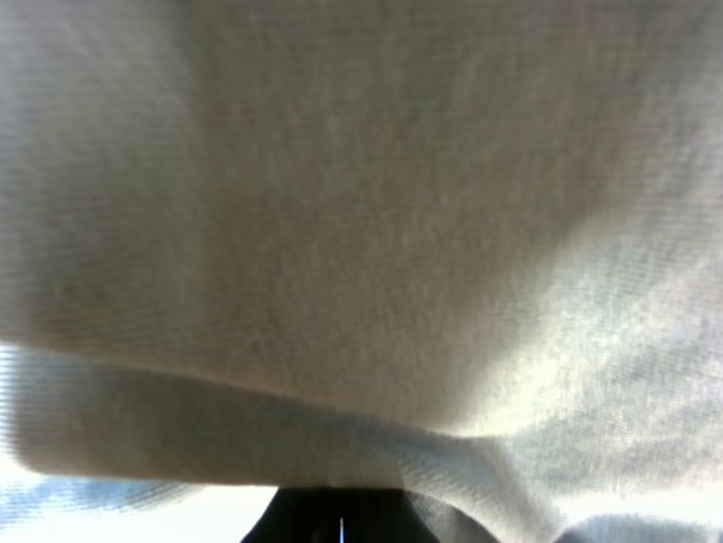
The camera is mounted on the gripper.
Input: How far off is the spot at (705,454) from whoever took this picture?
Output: 99 mm
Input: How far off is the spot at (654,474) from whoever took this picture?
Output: 103 mm
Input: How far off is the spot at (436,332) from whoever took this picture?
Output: 77 mm
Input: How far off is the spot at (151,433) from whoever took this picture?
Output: 80 mm
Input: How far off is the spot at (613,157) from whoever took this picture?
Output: 64 mm
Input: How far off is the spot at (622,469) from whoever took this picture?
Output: 102 mm
